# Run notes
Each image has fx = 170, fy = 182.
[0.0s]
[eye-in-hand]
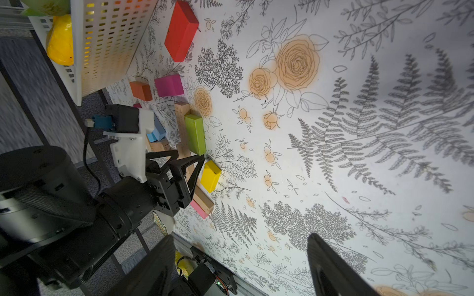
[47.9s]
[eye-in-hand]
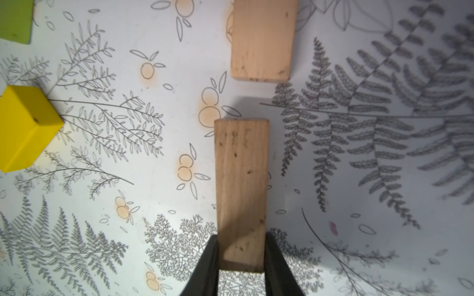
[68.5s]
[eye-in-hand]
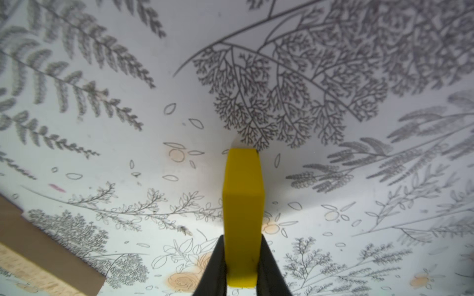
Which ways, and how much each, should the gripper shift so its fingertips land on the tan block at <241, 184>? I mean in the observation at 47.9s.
Head 0.000 m to the right, 0.039 m up and 0.001 m forward.

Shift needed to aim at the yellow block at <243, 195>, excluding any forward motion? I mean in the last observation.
Translate 0.001 m to the right and 0.045 m up.

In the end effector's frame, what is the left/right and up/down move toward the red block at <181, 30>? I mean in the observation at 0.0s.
0.074 m to the left and 0.118 m up.

